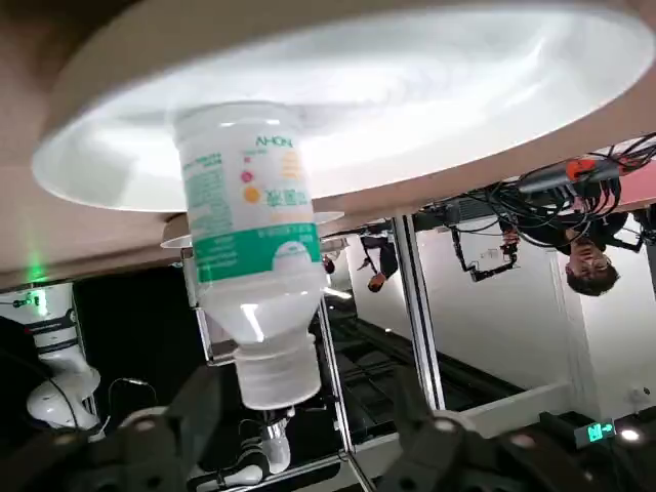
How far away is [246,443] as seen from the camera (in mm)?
1443

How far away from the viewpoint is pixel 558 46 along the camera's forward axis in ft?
0.38

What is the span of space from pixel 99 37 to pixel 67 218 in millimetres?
240

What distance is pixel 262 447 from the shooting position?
1.43m

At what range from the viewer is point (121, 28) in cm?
7.0

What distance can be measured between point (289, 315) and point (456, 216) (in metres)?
0.87

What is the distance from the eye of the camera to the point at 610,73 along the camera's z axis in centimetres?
11.2

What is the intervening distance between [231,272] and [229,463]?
147.2cm

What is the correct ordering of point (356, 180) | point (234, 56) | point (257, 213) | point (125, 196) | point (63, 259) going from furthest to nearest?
1. point (63, 259)
2. point (356, 180)
3. point (125, 196)
4. point (257, 213)
5. point (234, 56)

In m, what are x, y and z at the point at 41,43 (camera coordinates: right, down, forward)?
(-0.058, -0.042, 0.080)

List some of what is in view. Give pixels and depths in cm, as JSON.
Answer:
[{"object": "hydrogen peroxide", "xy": [251, 257], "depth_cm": 13.0}]

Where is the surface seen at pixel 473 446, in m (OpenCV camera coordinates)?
(0.036, 0.050, 0.101)

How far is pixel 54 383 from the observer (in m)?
1.18

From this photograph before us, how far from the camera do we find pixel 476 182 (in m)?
0.57

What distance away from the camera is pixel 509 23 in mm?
103

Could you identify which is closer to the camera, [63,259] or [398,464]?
[398,464]

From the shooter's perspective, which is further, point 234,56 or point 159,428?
point 159,428

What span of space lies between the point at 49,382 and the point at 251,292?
4.505 feet
